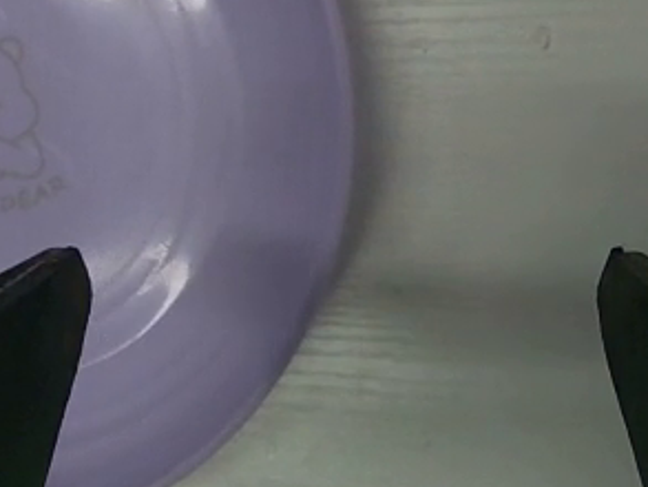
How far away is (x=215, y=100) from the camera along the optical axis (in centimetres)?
20.0

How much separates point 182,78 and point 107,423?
0.084 metres

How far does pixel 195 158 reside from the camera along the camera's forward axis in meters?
0.204

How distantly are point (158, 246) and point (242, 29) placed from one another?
0.055 metres

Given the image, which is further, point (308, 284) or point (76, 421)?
point (76, 421)

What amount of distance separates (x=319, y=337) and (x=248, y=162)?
0.147 feet

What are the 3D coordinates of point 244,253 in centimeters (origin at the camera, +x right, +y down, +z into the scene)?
(-1.8, 0.2, 20.1)

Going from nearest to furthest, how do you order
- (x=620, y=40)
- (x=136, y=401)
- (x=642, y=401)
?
(x=642, y=401)
(x=620, y=40)
(x=136, y=401)

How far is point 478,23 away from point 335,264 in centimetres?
6.4

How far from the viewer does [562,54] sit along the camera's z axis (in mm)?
188

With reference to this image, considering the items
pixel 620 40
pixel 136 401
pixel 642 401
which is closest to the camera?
pixel 642 401

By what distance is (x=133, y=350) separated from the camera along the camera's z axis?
21.3 cm

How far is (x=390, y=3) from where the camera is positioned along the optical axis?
19.2 centimetres

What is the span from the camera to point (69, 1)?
202 millimetres

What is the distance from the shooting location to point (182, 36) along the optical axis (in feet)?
0.652

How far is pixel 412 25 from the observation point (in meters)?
0.192

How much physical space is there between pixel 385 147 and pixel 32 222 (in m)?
0.089

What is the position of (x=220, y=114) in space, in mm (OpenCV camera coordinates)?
(-24, -30, 200)

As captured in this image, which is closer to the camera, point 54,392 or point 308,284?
point 54,392

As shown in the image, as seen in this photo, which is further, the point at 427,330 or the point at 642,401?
the point at 427,330

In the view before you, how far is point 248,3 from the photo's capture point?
0.630ft

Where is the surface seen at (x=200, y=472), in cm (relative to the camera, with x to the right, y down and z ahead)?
(-3.0, 5.6, 22.2)

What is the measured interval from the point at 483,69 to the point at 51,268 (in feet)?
0.344
